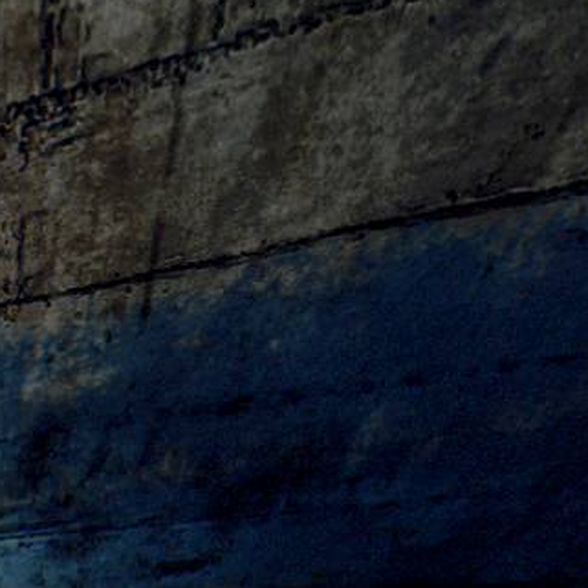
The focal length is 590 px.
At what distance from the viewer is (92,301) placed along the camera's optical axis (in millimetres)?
968

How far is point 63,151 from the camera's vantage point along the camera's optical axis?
820mm

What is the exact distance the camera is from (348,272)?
828mm

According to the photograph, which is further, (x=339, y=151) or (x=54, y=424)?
(x=54, y=424)

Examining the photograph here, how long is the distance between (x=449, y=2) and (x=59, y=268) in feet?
2.24

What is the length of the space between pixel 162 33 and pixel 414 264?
436 mm

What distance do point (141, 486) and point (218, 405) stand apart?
0.29m

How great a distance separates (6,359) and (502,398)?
2.71ft

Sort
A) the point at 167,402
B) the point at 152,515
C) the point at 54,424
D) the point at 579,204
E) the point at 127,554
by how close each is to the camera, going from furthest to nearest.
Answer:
1. the point at 127,554
2. the point at 152,515
3. the point at 54,424
4. the point at 167,402
5. the point at 579,204

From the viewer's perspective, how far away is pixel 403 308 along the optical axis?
2.76 feet

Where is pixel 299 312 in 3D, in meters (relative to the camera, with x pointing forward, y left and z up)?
(0.89, -0.01, -0.02)

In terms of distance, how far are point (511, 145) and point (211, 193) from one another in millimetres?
400

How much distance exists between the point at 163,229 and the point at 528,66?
0.54m

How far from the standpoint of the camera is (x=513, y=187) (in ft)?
2.29

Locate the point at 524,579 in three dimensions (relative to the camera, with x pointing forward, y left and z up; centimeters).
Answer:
(114, -44, -53)

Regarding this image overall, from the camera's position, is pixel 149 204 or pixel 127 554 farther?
pixel 127 554

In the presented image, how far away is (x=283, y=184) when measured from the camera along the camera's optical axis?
0.77 meters

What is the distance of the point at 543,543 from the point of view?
107 cm

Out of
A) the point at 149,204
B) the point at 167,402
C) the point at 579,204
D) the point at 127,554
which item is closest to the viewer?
the point at 579,204

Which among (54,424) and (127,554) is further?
(127,554)

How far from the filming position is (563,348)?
0.82 meters

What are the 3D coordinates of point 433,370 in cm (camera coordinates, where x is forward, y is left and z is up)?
(90, -22, -11)

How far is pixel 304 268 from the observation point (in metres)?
0.84
